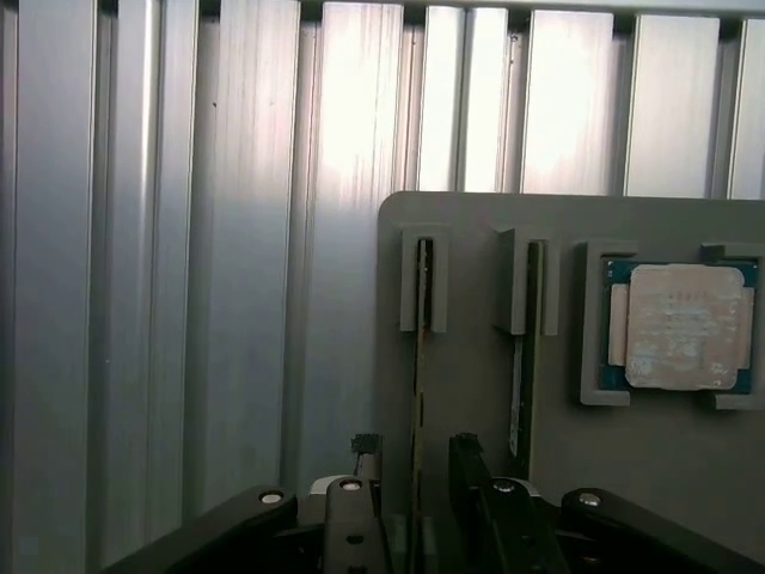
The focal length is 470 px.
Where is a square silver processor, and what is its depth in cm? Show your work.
Position in the image: (686, 311)
Endpoints: (687, 264), (687, 390)
Span in the image = 390 - 264 = 126 px
True span ≈ 4.4 cm
Distance = focal length × true span / span in the image = 470 × 4.4 / 126 = 16.4 cm
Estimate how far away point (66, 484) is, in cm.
19.0
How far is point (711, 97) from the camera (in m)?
0.177
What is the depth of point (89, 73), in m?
0.184
